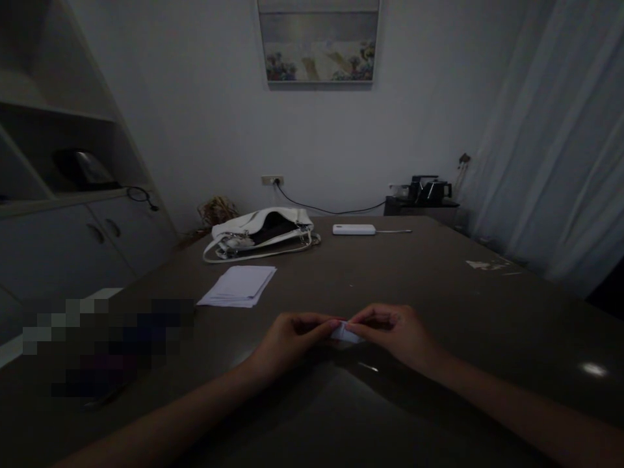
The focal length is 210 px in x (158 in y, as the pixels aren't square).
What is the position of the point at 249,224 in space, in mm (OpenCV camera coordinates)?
(-191, -37, 661)

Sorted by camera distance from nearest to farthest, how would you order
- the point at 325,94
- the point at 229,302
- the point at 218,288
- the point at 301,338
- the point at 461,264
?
1. the point at 301,338
2. the point at 229,302
3. the point at 218,288
4. the point at 461,264
5. the point at 325,94

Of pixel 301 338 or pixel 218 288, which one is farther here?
pixel 218 288

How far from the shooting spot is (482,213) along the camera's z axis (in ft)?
4.367

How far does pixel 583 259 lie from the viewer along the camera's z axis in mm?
720

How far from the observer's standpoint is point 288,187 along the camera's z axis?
1.566 metres

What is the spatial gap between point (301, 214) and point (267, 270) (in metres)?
0.292

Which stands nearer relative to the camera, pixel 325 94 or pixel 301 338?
pixel 301 338

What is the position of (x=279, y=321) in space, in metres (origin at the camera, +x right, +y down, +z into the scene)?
(-0.038, 0.144, 0.256)

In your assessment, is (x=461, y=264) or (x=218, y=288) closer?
(x=218, y=288)

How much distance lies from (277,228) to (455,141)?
1.500m

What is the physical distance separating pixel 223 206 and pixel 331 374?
1342 mm

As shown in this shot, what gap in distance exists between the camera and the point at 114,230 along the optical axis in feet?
3.674

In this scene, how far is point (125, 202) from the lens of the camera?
44.41 inches

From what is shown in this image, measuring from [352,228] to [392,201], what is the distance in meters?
0.928

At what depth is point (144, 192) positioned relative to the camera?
1.195 metres

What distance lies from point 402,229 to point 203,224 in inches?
55.35

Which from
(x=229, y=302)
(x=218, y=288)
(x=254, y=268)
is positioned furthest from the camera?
(x=254, y=268)

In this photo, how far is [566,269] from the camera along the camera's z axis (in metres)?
0.708

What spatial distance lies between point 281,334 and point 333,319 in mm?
66

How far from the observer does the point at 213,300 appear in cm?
39.6

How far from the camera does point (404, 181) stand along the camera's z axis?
1.475 metres

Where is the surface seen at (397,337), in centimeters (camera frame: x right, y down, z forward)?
(10.1, 16.1, 23.2)
